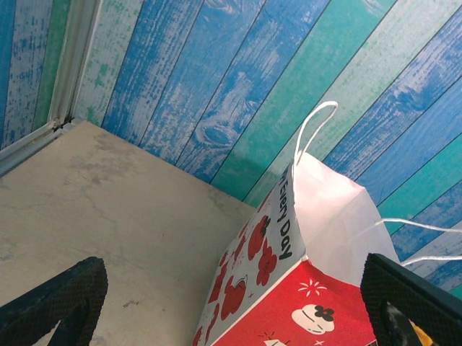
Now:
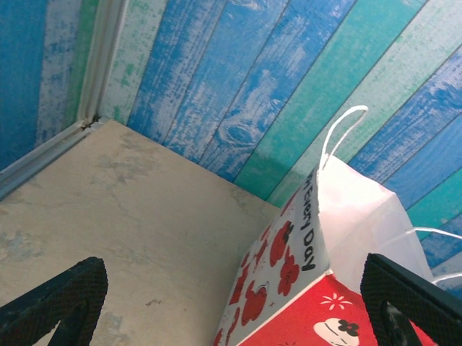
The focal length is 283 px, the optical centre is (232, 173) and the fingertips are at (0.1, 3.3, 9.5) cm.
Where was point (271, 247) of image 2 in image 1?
[249, 242]
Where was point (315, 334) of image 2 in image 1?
[293, 322]
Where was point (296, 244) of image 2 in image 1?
[273, 236]
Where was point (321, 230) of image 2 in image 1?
[296, 220]
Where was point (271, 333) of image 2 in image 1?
[251, 324]
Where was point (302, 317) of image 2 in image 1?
[281, 305]
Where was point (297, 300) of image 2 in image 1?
[275, 288]
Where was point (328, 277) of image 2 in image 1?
[304, 262]
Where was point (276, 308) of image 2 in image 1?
[255, 298]
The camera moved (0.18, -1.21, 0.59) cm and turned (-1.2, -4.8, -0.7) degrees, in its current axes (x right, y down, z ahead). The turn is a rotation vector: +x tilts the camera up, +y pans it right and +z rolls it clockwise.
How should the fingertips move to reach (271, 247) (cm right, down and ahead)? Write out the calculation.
Match in image 1: (249, 242)
Lens distortion: small, but there's too little parallax to triangulate reliably
Depth by eye: about 34.9 cm
Right of the camera = (x - centre x) * depth / focal length = (271 - 232) * 34.9 / 283 = 4.8 cm
Down from the camera = (y - centre y) * depth / focal length = (247 - 173) * 34.9 / 283 = 9.1 cm
From the fingertips = (right, down, depth) - fingertips = (4.8, 9.1, 34.9) - (0.1, 3.3, 9.5) = (4.7, 5.8, 25.4) cm
Between the fingers? no
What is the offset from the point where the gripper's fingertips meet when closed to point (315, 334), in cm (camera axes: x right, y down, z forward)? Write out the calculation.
Match in image 1: (293, 322)
Lens distortion: small
Corrected for the turn = (293, 322) rotated by (1.2, 4.8, 0.7) degrees = (316, 318)
Shift in y = 318 - 334 = -16 px
Pixels from centre = 318 - 173 = 145 px
Depth = (focal length * move down - pixels from centre * move ahead) / shift = (283 * (-1.21) - 145 * 0.59) / (-16) = (-342.43 - 85.55) / (-16) = -427.98 / (-16) = 26.7 cm
Right of the camera: about 8.0 cm
Down from the camera: about 15.4 cm
From the fingertips = (right, down, depth) - fingertips = (8.0, 15.4, 26.7) - (0.1, 3.3, 9.5) = (7.9, 12.1, 17.2) cm
Between the fingers? no
